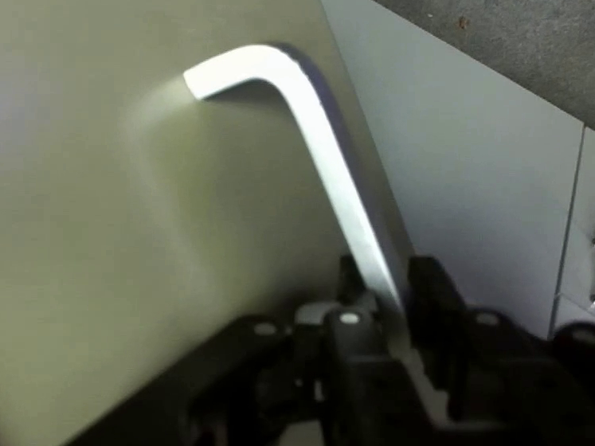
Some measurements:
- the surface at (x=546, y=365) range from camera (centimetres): 10
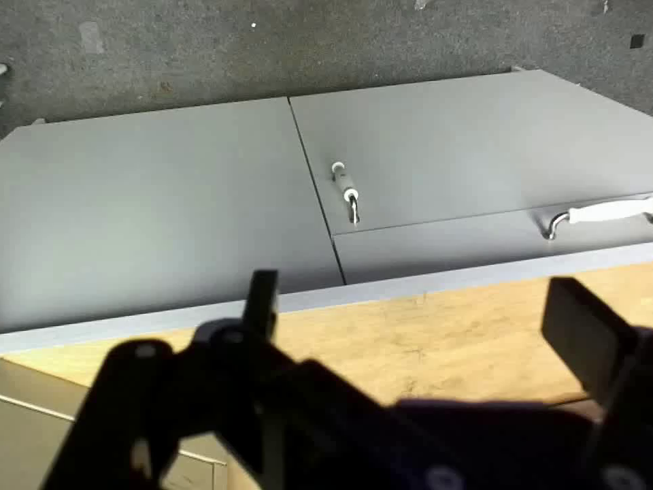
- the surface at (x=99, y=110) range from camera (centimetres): 128
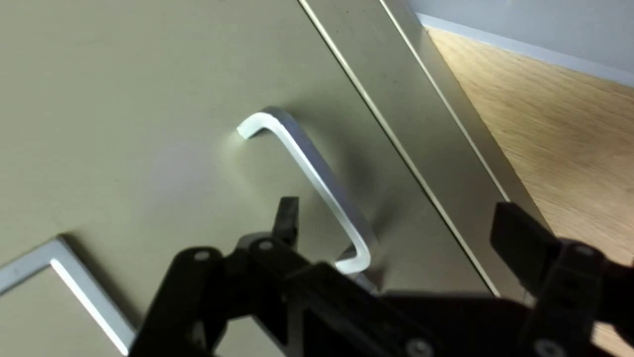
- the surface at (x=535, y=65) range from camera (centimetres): 30
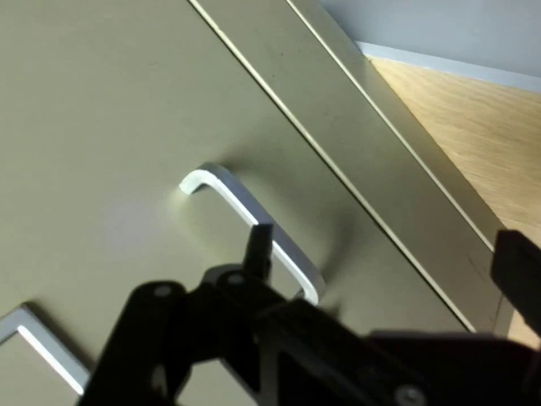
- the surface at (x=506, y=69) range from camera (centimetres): 36
